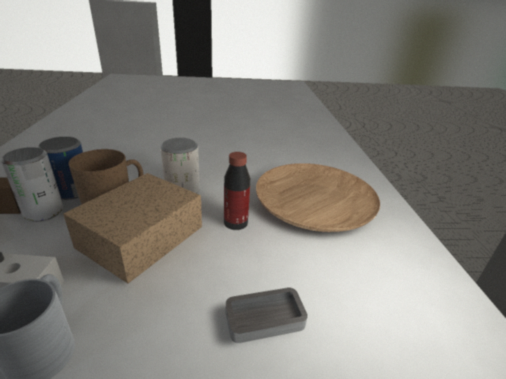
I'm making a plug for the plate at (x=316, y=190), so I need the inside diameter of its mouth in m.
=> 0.25
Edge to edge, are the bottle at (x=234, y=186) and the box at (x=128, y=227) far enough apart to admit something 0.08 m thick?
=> nope
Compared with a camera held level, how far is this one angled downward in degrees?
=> 31
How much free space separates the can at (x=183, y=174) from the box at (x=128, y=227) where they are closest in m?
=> 0.04
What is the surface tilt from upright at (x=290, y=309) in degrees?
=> 89
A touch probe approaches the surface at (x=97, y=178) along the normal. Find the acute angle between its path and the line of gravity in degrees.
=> 89
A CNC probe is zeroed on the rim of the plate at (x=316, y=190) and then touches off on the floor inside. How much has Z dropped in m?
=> 0.03
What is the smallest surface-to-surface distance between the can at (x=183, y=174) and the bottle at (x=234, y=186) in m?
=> 0.10
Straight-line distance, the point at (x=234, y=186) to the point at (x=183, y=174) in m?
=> 0.15
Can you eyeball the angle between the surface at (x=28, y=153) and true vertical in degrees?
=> 90
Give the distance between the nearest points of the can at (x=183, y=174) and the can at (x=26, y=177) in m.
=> 0.19
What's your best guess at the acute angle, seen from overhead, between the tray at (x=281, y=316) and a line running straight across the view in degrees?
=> 14
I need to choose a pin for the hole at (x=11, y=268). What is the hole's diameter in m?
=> 0.02
